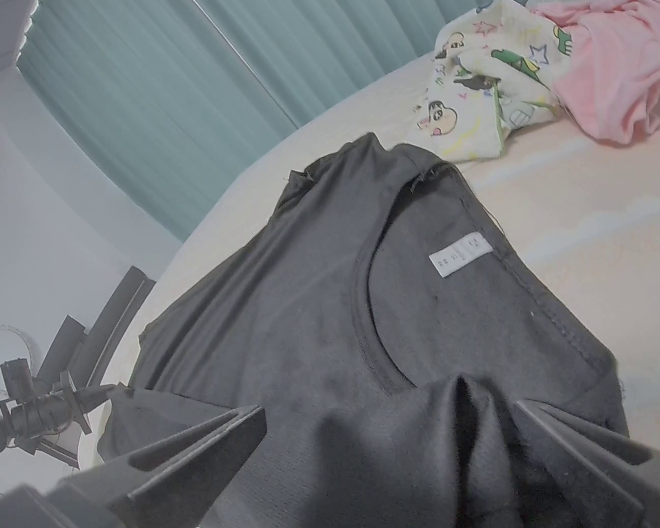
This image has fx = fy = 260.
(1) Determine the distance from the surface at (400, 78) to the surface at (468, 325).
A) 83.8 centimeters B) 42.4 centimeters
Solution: A
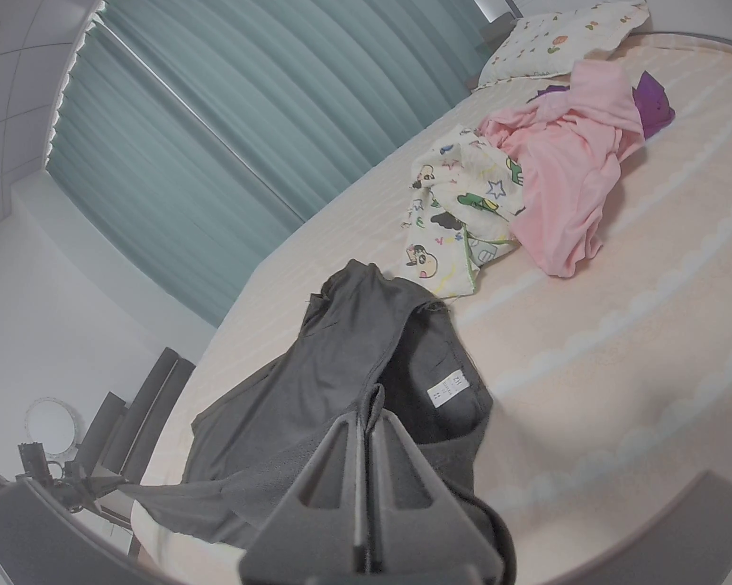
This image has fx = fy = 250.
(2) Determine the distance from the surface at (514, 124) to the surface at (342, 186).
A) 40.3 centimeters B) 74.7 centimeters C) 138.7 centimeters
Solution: C
